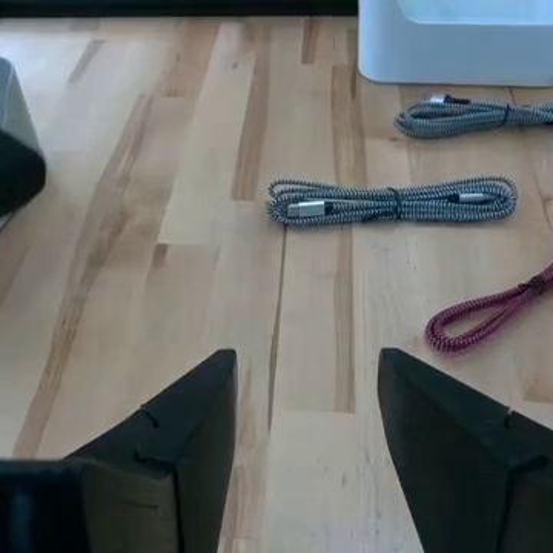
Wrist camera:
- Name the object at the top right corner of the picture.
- A white plastic bin or tray
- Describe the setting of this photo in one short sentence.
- Items are laid out on a light wooden tabletop with visible grain.
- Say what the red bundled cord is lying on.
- A wooden surface
- Please say distance from gripper finger tip until the point at pixel (481,37).
- 0.400 m
